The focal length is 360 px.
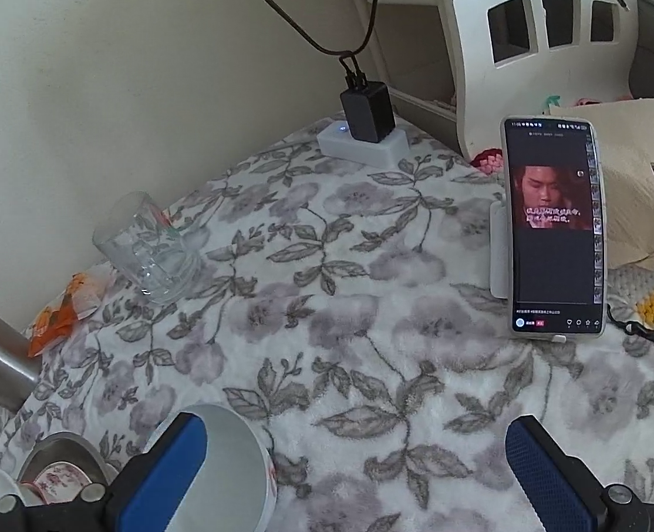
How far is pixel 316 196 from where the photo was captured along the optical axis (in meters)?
0.418

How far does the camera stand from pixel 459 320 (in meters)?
0.258

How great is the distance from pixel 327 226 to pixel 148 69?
1.241 ft

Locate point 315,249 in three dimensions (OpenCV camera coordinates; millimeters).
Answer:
(-11, -16, 358)

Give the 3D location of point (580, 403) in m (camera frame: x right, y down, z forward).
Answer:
(0.171, 0.088, 0.186)

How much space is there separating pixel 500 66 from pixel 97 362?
0.576m

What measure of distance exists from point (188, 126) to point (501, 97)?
447 millimetres

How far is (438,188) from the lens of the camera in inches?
14.28

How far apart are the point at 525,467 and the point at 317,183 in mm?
392

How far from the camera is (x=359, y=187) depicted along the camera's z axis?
40.4 centimetres

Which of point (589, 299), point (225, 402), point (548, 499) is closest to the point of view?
point (548, 499)

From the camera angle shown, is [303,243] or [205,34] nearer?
[303,243]

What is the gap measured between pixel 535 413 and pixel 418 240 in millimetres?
183

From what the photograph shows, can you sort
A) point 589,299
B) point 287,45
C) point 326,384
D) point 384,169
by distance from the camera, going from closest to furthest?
point 589,299 → point 326,384 → point 384,169 → point 287,45

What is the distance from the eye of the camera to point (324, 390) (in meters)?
0.259

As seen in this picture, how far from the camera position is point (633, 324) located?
199 mm

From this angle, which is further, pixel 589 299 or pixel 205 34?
pixel 205 34

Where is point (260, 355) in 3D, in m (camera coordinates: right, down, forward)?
(-0.057, 0.076, 0.299)

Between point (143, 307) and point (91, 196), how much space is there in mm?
263

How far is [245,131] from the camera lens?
558mm

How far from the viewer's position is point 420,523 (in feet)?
0.580

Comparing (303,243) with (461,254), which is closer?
(461,254)

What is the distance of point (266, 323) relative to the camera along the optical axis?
31.7 cm
